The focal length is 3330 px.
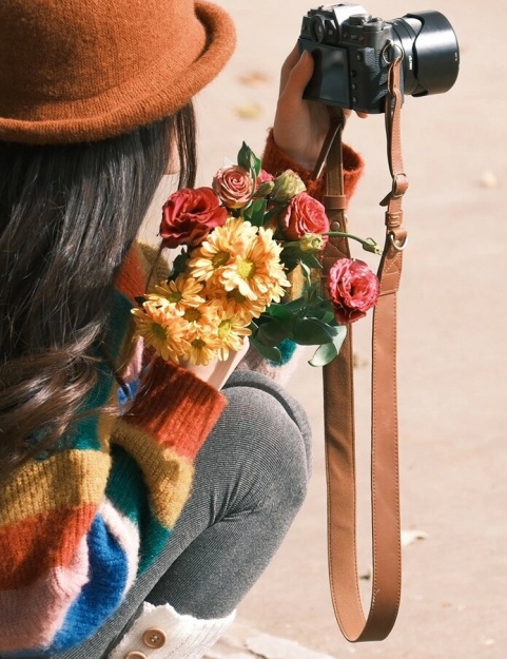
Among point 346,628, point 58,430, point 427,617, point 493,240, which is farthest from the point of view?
point 493,240

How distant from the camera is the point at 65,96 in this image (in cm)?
382

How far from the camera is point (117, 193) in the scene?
3.88 meters

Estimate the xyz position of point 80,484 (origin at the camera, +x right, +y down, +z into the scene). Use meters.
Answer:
(-0.19, 0.17, 3.69)

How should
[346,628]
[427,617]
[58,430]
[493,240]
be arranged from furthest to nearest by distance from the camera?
[493,240]
[427,617]
[346,628]
[58,430]

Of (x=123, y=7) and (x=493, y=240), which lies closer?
(x=123, y=7)

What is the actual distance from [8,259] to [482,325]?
4.89 meters

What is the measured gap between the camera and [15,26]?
150 inches

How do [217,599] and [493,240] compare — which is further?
[493,240]

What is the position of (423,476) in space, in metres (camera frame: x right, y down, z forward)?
(0.37, 0.32, 7.31)

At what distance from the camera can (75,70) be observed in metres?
3.81

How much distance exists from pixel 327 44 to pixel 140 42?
0.58m

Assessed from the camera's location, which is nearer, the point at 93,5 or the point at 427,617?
the point at 93,5

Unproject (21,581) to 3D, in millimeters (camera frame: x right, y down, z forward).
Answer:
(-257, 280, 3702)

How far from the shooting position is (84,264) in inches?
150

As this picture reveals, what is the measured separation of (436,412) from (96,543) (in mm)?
4109

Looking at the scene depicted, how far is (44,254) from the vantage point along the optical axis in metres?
3.79

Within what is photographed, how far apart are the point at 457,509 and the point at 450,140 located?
401 centimetres

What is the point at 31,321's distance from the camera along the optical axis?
3787mm

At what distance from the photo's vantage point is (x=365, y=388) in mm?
8045

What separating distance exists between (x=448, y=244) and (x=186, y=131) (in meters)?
5.45

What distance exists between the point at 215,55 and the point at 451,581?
283 centimetres

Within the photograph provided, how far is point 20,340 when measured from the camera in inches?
151
